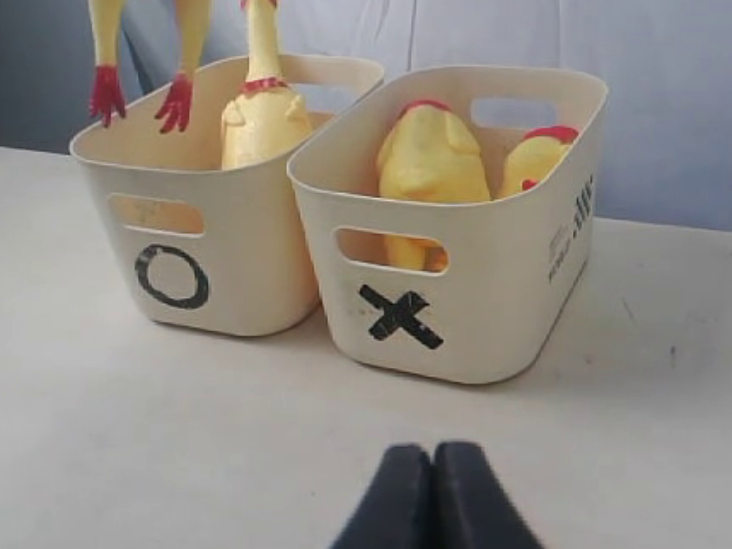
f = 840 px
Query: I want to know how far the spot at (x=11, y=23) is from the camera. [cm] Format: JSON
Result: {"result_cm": 119.8}
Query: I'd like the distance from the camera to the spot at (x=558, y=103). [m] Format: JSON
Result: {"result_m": 0.662}
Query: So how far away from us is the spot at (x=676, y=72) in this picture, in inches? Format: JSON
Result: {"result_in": 29.9}
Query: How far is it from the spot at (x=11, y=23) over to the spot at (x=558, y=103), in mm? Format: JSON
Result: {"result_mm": 855}
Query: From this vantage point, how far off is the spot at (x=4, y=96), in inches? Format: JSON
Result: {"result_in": 50.9}
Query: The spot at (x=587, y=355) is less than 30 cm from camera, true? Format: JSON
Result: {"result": false}
